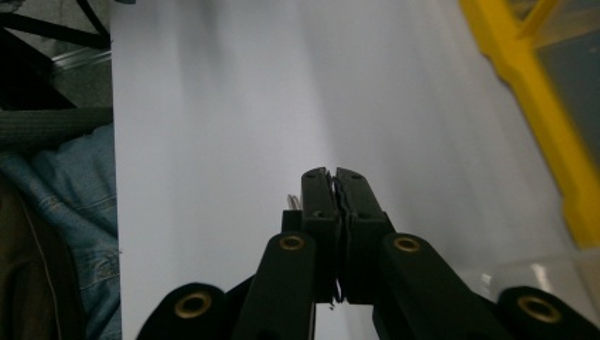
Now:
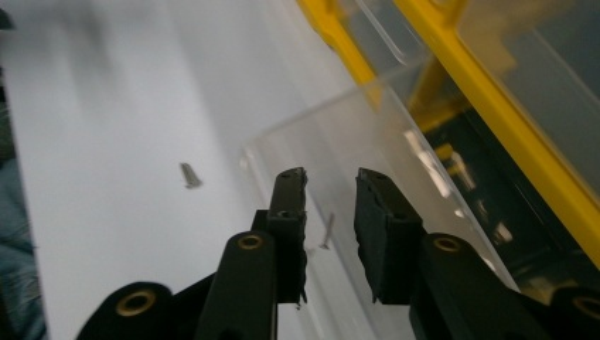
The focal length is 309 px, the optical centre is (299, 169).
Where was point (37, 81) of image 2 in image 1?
[143, 59]
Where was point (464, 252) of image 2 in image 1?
on the gripper
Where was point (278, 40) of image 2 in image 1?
[428, 58]
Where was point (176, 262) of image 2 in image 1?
hidden
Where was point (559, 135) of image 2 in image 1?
out of view
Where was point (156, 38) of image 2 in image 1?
[276, 30]
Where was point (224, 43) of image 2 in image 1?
[358, 49]
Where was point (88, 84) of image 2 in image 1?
[194, 72]
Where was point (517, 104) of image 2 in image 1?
out of view
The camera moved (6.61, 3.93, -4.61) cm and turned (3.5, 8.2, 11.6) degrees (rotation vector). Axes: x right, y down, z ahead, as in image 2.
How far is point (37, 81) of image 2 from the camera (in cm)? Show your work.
In image 1: (143, 59)
Lens distortion: small
Without the rotation = (143, 59) rotated by (-3.5, -8.2, -11.6) degrees = (67, 111)
Disparity in x = 67 - 37 = 30 px
Pixels from centre = 67 - 299 = -232 px
Depth = (focal length * move right - pixels from centre * move ahead) / disparity = (309 * 6.61 - (-232) * (-4.61)) / 30 = (2042.49 - 1069.52) / 30 = 972.97 / 30 = 32.4 cm
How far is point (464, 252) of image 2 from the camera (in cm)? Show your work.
In image 1: it moves with the camera, so can't triangulate
Estimated depth: about 6.5 cm
